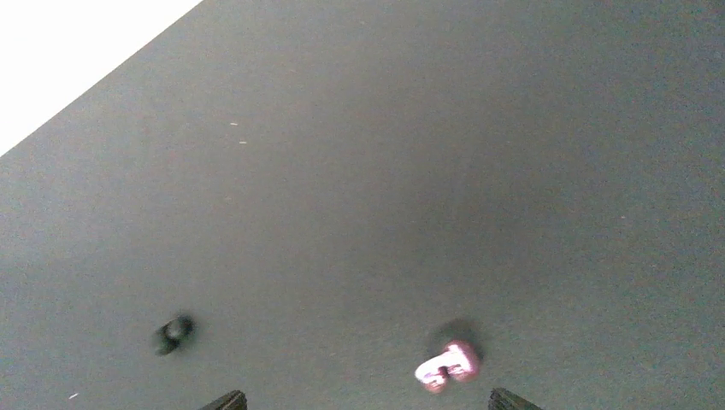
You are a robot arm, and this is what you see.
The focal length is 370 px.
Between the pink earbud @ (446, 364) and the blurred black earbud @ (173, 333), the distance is 18.0 centimeters.
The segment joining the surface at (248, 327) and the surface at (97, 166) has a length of 26.9 centimeters.
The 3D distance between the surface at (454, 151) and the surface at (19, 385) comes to 39.4 centimeters.
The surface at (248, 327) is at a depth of 23.0 centimeters.
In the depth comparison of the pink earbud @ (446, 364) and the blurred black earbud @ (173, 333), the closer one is the pink earbud.
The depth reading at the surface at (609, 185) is 17.2 centimeters.
